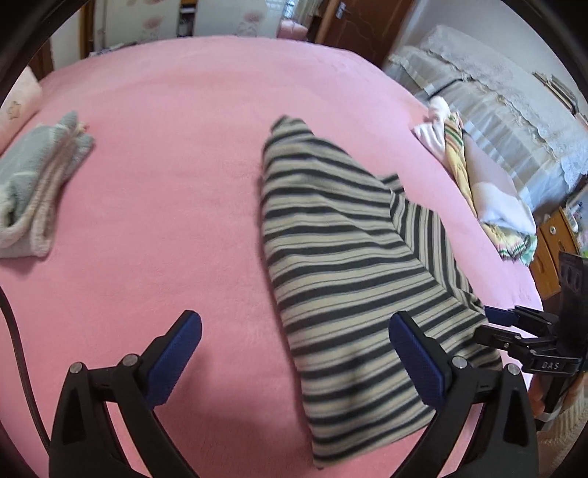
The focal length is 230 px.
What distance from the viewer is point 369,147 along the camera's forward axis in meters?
0.351

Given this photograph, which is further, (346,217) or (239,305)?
(346,217)

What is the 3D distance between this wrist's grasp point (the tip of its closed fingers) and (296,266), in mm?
50

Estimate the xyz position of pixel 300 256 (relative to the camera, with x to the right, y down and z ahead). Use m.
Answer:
(0.006, 0.006, 0.180)

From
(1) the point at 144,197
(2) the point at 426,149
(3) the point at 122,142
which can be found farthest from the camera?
(2) the point at 426,149

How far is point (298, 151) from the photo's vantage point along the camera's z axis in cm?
19.9

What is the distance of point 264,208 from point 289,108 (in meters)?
0.272

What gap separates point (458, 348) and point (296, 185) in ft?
0.743

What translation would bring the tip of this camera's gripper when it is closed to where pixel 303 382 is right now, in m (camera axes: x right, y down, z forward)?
(0.008, 0.062, 0.014)

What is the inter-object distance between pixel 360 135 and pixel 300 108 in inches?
4.83

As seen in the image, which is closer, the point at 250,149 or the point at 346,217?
the point at 346,217

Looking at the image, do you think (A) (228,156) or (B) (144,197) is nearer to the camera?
(B) (144,197)

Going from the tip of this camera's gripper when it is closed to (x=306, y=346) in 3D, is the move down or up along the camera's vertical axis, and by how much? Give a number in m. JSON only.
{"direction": "down", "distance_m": 0.034}

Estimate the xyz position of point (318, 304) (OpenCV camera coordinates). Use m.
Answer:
(0.019, 0.040, 0.162)

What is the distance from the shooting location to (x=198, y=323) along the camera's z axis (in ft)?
0.349

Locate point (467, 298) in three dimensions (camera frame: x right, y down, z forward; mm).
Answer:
(190, 53, 188)

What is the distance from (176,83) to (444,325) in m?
0.636

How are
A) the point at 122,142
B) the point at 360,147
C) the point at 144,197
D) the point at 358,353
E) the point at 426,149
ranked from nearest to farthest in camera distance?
1. the point at 358,353
2. the point at 144,197
3. the point at 122,142
4. the point at 360,147
5. the point at 426,149

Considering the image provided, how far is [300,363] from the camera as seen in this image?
150 mm

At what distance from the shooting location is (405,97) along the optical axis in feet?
2.063

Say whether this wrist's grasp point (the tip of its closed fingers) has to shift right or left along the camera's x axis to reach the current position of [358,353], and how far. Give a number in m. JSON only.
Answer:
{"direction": "right", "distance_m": 0.048}

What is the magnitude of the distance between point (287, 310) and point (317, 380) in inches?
2.24

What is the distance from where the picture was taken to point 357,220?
227mm

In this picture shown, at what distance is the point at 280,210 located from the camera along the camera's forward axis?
19.3cm

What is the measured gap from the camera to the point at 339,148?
0.224 m

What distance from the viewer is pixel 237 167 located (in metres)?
0.253

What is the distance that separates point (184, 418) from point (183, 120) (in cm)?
37.9
